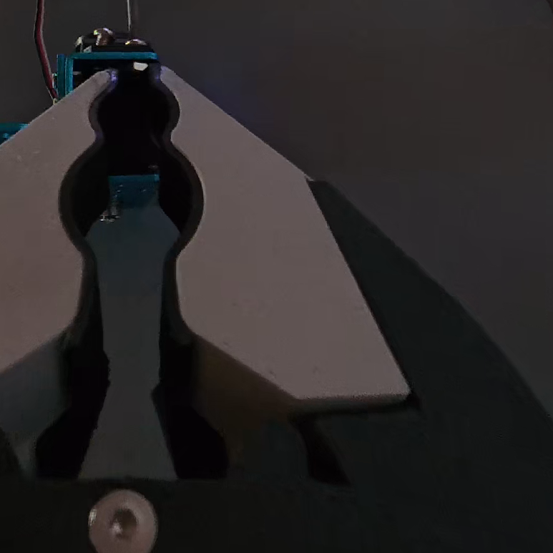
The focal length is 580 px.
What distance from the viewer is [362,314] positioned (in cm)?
8.2

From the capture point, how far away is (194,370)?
7.5 centimetres

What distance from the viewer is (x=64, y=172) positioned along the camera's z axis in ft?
0.299

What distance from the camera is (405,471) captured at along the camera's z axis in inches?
2.71
